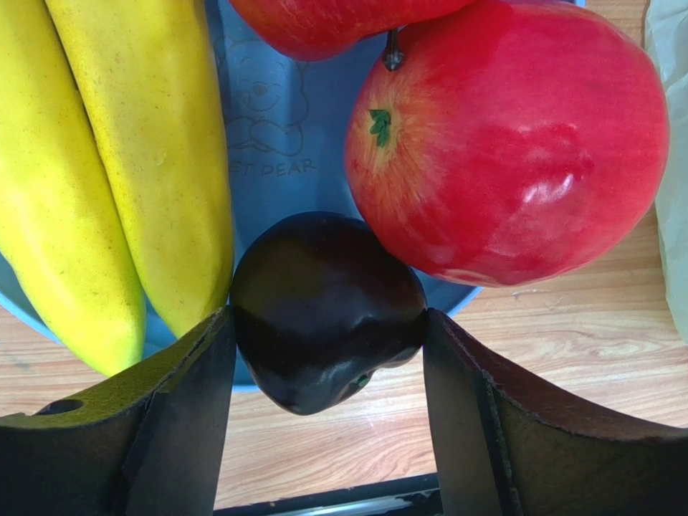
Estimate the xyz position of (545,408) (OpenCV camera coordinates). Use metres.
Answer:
(0.032, 0.024, 0.075)

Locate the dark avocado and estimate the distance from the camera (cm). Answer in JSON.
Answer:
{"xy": [320, 285], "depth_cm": 13.1}

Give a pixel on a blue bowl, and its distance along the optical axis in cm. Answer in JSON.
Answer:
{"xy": [299, 161], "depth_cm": 16.5}

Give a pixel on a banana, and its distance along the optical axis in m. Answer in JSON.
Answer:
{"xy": [160, 171], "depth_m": 0.123}

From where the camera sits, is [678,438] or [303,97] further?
[303,97]

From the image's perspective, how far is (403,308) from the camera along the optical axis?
136 millimetres

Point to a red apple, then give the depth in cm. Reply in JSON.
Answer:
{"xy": [514, 140], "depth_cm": 9.9}

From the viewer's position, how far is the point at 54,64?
4.27 inches

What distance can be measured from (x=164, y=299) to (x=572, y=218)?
114 millimetres

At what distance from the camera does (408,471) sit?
262mm

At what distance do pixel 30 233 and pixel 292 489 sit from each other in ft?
0.633

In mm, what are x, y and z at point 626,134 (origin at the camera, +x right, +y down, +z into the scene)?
(62, -27, 103)

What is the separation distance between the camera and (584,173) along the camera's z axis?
0.333 feet

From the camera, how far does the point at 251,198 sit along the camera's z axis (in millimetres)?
167

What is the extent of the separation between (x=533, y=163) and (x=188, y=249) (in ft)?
0.309

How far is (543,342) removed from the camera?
238 mm

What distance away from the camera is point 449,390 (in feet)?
0.356

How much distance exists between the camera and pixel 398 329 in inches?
5.31

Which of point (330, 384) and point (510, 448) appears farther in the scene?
point (330, 384)

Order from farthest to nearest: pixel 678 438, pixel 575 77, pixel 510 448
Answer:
1. pixel 575 77
2. pixel 510 448
3. pixel 678 438

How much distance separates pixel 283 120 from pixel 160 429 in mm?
111
